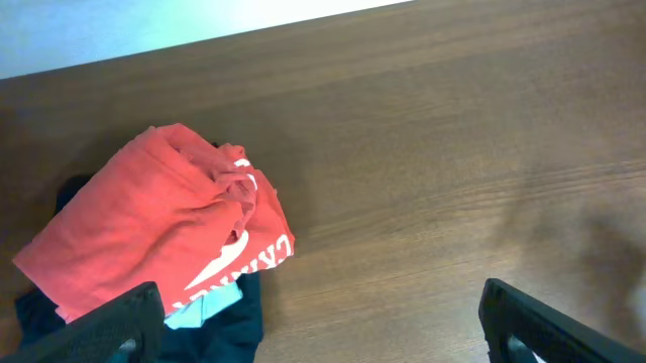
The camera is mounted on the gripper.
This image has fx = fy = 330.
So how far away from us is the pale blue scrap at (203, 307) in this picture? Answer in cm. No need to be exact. 41
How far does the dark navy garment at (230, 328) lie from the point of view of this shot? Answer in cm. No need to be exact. 39
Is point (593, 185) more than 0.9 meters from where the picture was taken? no
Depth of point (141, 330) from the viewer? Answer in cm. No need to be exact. 8
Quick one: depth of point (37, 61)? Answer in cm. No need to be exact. 58
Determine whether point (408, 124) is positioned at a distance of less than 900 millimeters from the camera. yes
